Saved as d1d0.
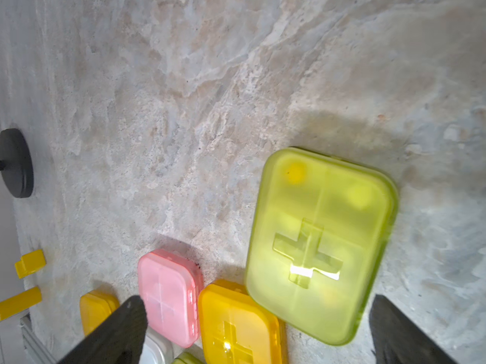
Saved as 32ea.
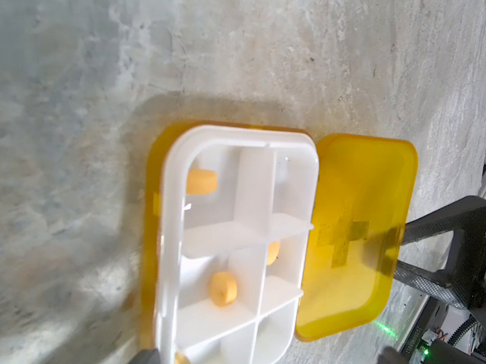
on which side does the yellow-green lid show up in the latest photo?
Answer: Right.
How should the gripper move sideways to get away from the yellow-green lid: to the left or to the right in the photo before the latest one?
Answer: Left.
